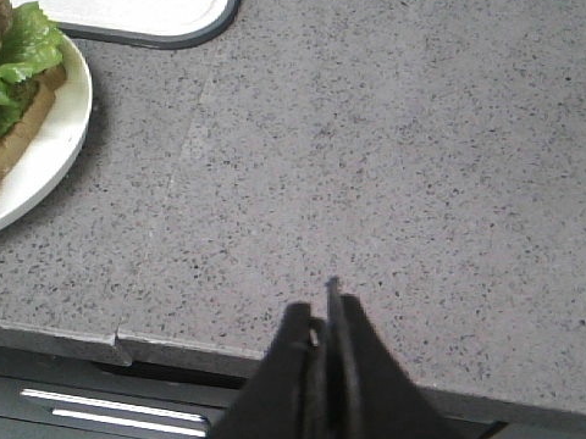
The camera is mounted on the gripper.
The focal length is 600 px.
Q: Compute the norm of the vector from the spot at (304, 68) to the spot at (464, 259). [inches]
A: Roughly 6.5 in
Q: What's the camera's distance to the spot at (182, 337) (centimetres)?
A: Roughly 30.4 cm
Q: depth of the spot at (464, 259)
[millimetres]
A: Roughly 324 mm
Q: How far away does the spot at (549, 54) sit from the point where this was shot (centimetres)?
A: Roughly 40.1 cm
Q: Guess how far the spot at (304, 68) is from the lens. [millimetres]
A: Roughly 396 mm
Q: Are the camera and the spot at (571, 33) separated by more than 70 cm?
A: Nope
